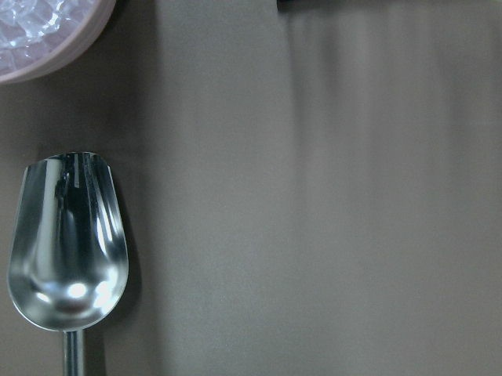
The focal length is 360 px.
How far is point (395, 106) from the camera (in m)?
0.339
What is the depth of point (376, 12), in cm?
32.9
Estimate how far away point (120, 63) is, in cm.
31.8
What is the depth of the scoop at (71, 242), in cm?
29.6
